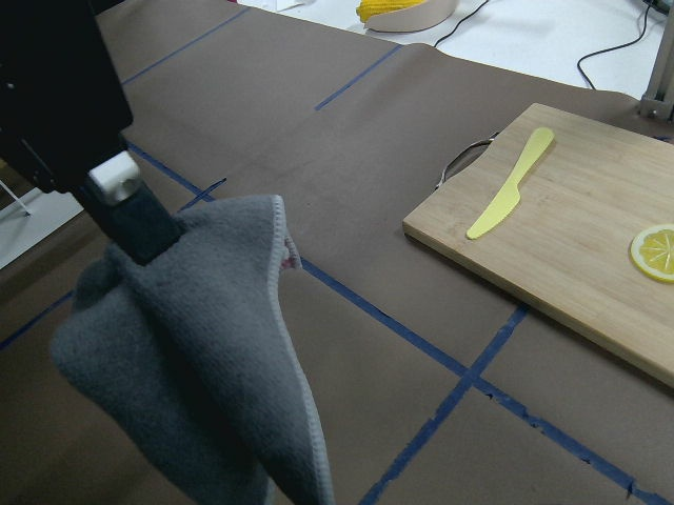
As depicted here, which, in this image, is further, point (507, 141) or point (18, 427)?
point (507, 141)

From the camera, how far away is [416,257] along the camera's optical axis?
48.1 centimetres

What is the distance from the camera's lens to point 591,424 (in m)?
0.35

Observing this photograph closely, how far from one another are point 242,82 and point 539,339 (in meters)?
0.62

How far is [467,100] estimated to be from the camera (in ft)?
2.08

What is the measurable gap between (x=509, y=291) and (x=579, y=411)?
0.11 metres

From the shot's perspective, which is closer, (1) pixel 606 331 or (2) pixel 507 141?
(1) pixel 606 331

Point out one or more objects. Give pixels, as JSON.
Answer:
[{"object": "cloth", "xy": [201, 348]}]

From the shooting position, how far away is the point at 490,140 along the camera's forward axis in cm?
56.0

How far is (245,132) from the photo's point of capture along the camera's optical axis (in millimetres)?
695

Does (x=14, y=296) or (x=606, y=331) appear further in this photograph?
(x=14, y=296)

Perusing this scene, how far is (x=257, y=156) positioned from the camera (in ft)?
2.13

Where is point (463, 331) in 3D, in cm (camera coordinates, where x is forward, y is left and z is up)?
(41.6, -10.7, -6.9)

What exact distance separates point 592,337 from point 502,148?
0.23m

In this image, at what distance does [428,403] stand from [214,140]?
48.9 cm

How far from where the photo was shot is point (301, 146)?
644mm

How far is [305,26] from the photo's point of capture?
881 mm

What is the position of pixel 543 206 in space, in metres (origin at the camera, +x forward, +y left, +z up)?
(0.469, -0.198, 0.043)
